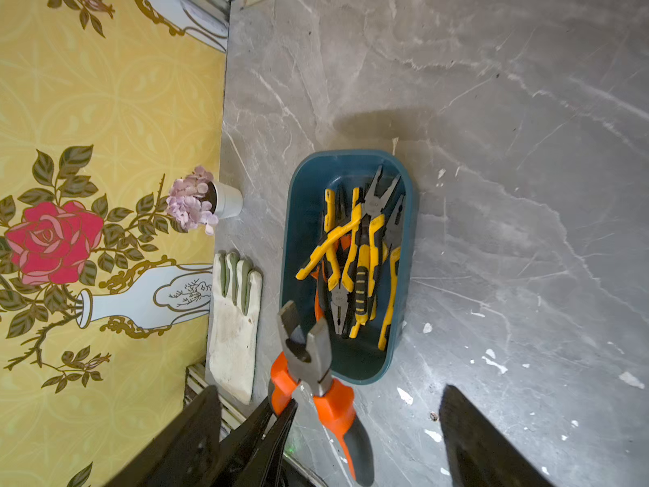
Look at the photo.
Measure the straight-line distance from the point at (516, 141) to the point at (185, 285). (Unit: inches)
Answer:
24.5 inches
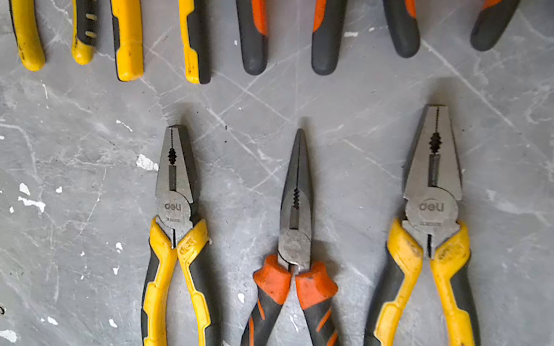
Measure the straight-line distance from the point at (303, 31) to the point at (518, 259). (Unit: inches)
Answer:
5.6 inches
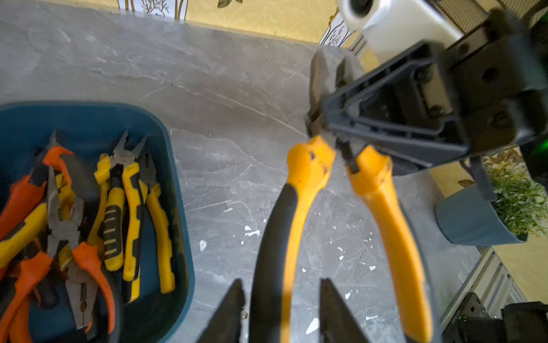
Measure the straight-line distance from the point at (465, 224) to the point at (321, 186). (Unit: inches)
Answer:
22.1 inches
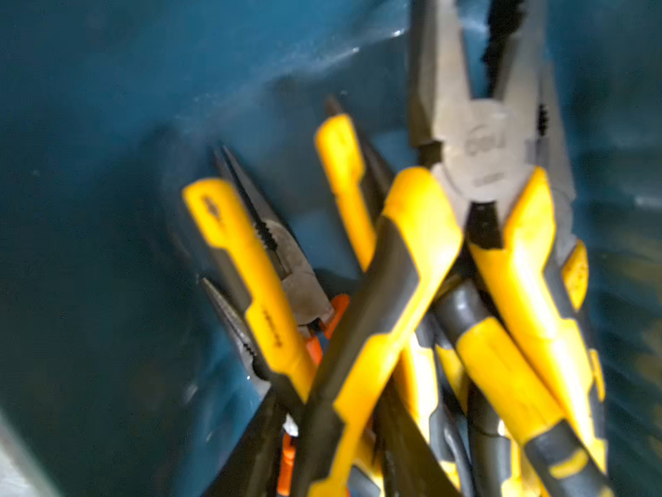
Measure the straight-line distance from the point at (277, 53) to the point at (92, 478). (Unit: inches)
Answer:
4.5 inches
